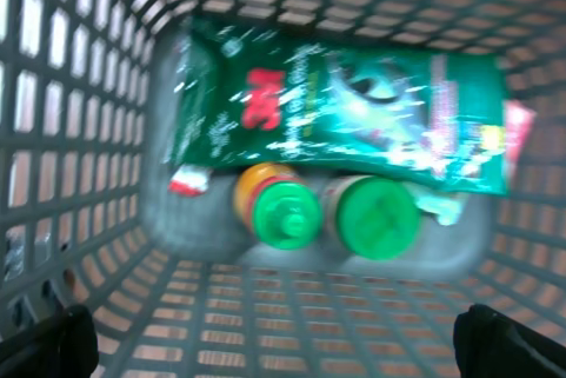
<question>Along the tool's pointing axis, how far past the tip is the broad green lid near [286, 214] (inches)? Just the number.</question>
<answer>6.5</answer>
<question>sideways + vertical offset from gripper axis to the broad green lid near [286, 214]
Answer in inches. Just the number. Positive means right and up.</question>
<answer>[0.2, -2.4]</answer>
